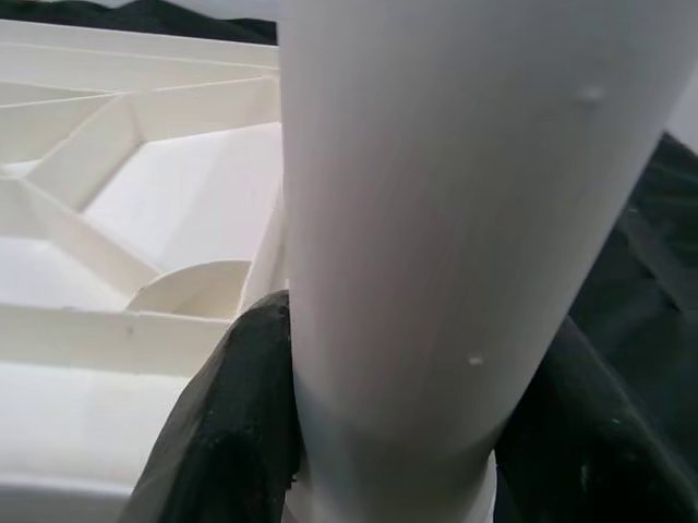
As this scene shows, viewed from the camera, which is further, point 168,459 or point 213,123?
point 213,123

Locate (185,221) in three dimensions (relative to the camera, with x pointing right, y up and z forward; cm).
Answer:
(-6.7, 1.5, 18.3)

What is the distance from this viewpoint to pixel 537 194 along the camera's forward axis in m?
0.049

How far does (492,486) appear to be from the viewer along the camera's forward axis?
74mm

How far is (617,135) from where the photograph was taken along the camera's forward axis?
1.84 inches

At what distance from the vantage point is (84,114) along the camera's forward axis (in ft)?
0.728

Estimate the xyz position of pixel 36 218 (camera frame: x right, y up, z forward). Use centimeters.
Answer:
(-12.8, 1.7, 18.1)

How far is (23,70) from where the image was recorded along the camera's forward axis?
0.836 feet

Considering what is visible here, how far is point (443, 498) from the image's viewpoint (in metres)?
0.067

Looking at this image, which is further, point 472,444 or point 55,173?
point 55,173

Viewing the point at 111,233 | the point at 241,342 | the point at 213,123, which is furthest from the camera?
the point at 213,123

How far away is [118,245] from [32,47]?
187mm

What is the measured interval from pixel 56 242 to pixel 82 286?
0.033 metres

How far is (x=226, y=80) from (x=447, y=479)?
0.816 feet

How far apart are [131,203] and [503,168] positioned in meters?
0.183

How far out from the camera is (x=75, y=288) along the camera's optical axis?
15.7cm

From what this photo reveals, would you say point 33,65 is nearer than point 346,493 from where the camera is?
No

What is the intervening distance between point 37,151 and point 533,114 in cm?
24.1

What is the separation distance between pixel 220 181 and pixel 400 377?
0.179 meters

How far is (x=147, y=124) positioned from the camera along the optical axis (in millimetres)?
235

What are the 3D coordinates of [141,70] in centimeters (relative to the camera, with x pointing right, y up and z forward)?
(-12.0, 11.0, 25.5)

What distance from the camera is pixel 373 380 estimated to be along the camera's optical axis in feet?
0.180

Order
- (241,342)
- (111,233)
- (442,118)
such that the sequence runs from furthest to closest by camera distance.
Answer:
(111,233) → (241,342) → (442,118)
